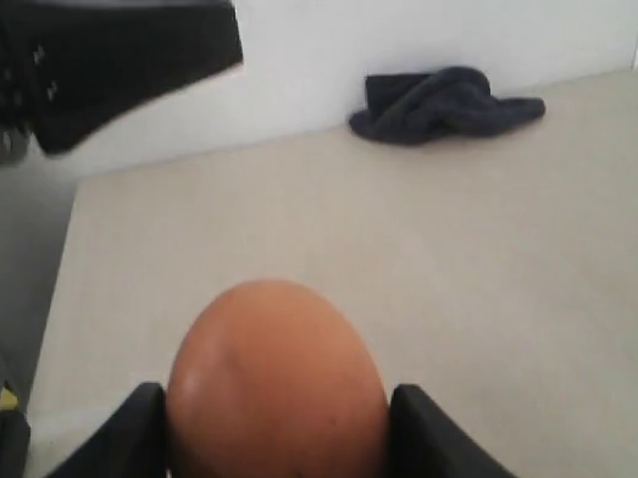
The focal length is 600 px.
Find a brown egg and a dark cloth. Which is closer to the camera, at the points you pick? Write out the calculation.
Brown egg: at (278, 407), depth ≈ 9.8 cm
Dark cloth: at (420, 109), depth ≈ 66.0 cm
Compare the depths: 9.8 < 66.0
Closer to the camera: brown egg
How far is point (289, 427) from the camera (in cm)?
9.7
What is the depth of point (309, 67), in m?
0.692
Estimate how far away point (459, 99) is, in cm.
67.1
